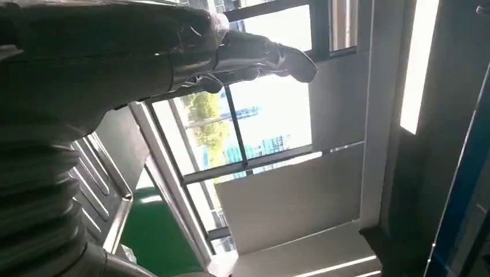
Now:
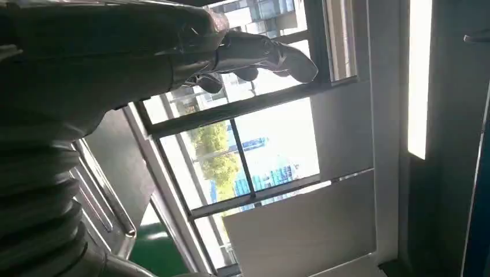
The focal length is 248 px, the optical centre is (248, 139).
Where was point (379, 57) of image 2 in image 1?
[381, 28]
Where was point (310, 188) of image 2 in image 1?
[300, 158]
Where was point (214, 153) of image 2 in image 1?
[206, 120]
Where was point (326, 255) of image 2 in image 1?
[311, 222]
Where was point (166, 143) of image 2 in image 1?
[159, 109]
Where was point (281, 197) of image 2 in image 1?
[271, 166]
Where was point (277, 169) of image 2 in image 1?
[268, 138]
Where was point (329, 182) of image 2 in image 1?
[320, 153]
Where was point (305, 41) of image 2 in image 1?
[306, 6]
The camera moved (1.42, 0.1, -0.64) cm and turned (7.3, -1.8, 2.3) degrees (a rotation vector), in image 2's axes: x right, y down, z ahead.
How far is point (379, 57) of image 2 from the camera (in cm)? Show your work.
Match in image 1: (381, 28)
Lens distortion: small
Without the rotation = (381, 28) rotated by (-7.3, 1.8, -2.3) degrees = (381, 57)
Shift in x = 381 - 379 = 2 px, too small to triangulate
Estimated depth ~ 249.1 cm
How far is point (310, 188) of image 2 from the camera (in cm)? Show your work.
Match in image 1: (300, 158)
Lens distortion: small
Without the rotation = (300, 158) rotated by (-7.3, 1.8, -2.3) degrees = (311, 188)
Shift in x = 311 - 310 = 1 px, too small to triangulate
Estimated depth ~ 305.2 cm
